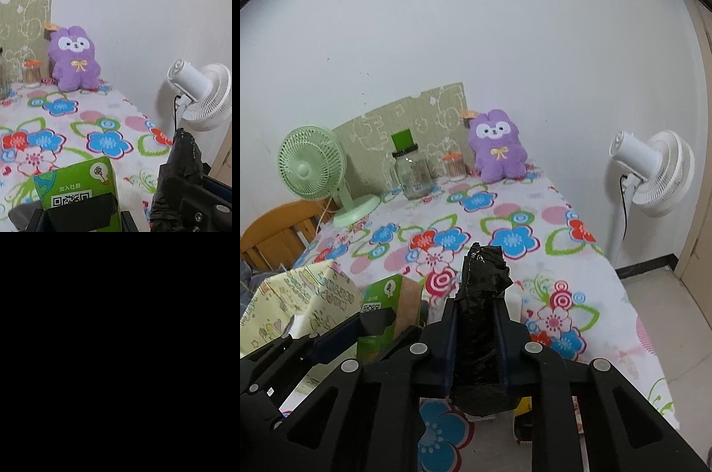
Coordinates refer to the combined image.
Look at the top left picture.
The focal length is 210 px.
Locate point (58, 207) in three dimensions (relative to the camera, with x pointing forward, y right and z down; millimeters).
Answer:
(101, -31, 49)

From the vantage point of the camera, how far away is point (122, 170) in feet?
0.995

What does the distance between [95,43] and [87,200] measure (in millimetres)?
654

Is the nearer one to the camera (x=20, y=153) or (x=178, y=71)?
(x=20, y=153)

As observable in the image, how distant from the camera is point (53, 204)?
4.03 inches

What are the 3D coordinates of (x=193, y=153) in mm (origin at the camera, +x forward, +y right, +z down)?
(122, 50, 21)

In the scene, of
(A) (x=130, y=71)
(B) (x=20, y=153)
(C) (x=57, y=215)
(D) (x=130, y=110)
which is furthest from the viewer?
(A) (x=130, y=71)

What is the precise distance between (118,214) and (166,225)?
0.127 feet

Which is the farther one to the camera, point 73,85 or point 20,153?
point 73,85

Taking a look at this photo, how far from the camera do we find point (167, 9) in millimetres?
724

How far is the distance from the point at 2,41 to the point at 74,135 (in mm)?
426

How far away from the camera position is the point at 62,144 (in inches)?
13.43

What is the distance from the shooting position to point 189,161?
0.121 m

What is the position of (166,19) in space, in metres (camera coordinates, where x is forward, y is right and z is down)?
(0.744, 0.213, -0.393)

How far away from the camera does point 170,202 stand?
11.3 centimetres

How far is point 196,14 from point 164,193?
90.0 cm

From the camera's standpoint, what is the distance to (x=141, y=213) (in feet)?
0.774

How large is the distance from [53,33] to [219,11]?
30.65 inches

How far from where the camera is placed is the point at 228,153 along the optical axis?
1204mm

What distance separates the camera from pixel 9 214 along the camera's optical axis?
0.580 feet

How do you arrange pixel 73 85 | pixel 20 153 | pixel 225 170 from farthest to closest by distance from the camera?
pixel 225 170 → pixel 73 85 → pixel 20 153

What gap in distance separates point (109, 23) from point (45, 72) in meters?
0.278
